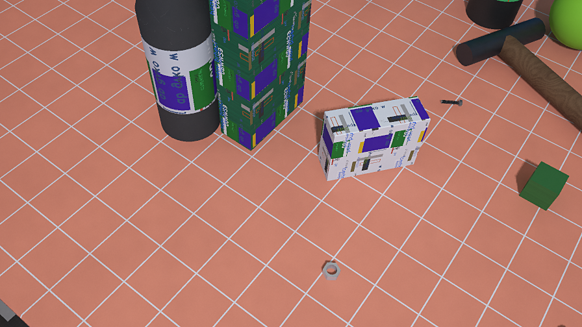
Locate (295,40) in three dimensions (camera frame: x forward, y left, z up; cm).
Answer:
(46.7, -0.4, 11.0)

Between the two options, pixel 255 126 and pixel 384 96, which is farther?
pixel 384 96

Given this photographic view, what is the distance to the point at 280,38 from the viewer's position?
17.47 inches

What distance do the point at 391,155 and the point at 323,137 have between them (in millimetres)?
66

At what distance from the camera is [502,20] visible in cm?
63.3

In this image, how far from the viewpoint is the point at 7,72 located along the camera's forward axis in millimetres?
562

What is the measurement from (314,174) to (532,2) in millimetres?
407

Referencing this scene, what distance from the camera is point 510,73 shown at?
59.6 cm

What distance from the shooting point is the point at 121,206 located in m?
0.468

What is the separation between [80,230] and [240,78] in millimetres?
190

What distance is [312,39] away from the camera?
61.7 centimetres

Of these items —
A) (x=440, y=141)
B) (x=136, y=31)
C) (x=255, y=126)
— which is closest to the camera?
(x=255, y=126)

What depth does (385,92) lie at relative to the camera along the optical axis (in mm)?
569

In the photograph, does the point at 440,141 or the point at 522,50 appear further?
the point at 522,50

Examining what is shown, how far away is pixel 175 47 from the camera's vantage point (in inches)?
16.57

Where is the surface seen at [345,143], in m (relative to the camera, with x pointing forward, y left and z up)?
(0.454, -0.047, 0.017)

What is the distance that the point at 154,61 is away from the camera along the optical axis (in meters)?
0.440

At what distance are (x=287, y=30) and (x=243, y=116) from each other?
87 millimetres

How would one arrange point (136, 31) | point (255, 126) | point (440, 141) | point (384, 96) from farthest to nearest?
point (136, 31) > point (384, 96) > point (440, 141) > point (255, 126)

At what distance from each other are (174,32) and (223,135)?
137 mm

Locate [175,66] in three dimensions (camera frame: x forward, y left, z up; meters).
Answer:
(0.437, 0.096, 0.081)

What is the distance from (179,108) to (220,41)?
0.278ft

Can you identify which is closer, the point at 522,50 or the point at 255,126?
the point at 255,126
